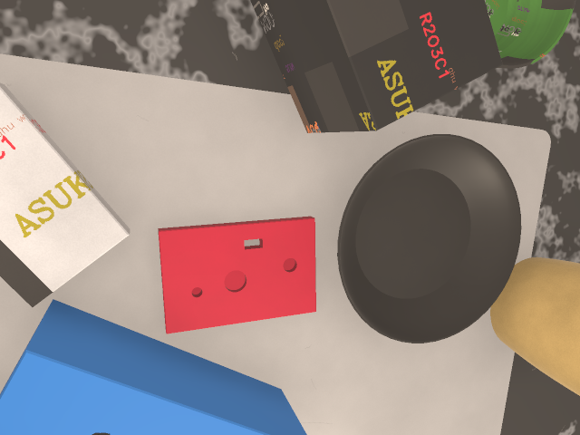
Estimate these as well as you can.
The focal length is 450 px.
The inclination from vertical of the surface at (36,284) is 90 deg.
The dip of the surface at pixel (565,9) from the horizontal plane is 79 deg.
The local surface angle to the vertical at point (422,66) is 90 deg.
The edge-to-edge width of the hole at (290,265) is 0.4 inches.
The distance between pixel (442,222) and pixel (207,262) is 7.0 inches.
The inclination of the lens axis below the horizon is 70 deg.
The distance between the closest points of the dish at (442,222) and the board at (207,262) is 0.7 inches.
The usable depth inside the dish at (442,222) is 1.0 inches.
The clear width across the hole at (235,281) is 0.6 inches.
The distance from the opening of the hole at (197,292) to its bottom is 0.2 inches.
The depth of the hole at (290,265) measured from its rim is 0.2 inches.
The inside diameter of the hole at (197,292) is 0.3 inches.
